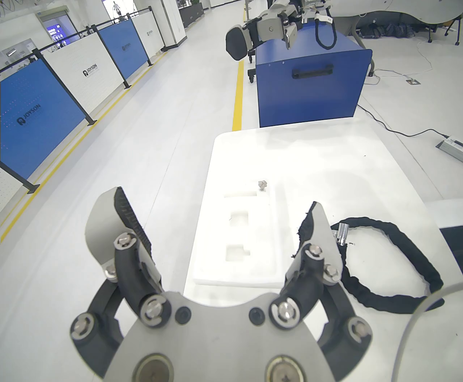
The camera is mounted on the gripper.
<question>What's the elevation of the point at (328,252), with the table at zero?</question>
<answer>About 331 mm</answer>
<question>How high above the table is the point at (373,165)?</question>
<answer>About 0 mm</answer>
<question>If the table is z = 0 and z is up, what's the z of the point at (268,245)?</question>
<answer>About 31 mm</answer>
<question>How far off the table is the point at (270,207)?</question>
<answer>About 33 mm</answer>
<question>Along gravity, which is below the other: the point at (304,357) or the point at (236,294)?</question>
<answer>The point at (236,294)</answer>
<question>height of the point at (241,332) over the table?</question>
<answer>About 357 mm</answer>
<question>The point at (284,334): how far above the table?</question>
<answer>About 355 mm</answer>
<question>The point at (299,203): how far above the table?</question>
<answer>About 0 mm</answer>
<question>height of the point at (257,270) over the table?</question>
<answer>About 28 mm</answer>
